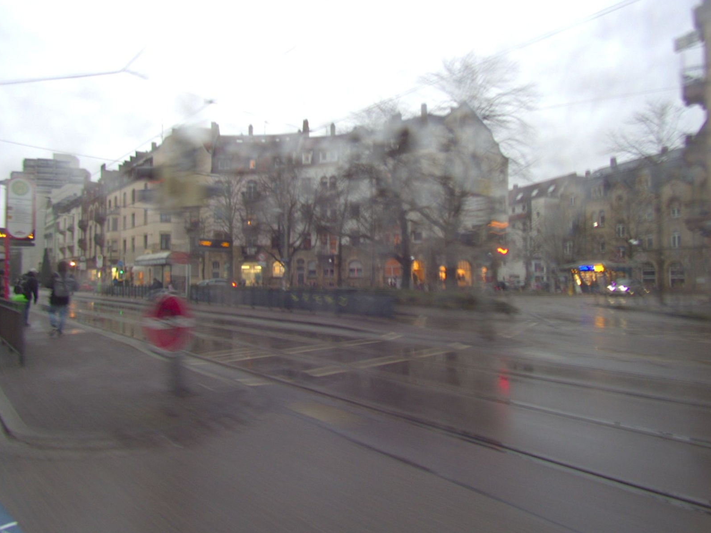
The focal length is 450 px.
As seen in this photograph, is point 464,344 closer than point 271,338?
Yes

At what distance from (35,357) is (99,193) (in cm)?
7725

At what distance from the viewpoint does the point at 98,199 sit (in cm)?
7590

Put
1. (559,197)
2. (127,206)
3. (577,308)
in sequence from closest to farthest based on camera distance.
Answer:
(577,308), (127,206), (559,197)

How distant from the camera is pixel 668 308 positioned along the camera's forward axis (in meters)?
23.8

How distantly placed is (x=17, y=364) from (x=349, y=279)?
47487 millimetres

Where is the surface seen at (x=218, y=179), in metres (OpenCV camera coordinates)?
(-18.13, -11.17, 57.69)

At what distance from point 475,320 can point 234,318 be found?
32.0 ft

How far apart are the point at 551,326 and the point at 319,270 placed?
41549 millimetres

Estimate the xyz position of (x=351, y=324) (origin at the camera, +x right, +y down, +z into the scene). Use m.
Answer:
(-0.14, 1.82, 14.43)

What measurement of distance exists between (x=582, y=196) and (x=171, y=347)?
6426 cm

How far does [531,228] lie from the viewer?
33.9ft

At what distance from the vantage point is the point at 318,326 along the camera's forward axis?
1385 cm

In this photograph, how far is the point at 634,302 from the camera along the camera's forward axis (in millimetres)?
24447

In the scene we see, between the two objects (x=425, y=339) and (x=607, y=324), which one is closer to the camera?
(x=425, y=339)

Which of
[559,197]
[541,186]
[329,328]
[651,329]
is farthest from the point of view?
[559,197]

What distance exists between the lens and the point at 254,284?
188 ft

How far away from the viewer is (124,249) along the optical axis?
212ft

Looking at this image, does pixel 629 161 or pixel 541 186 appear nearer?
pixel 541 186

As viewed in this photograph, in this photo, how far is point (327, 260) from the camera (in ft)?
180

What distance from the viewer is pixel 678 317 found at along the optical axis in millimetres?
19328

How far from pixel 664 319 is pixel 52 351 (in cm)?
2674

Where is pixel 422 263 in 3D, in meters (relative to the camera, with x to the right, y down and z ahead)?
(7.28, -0.31, 49.28)
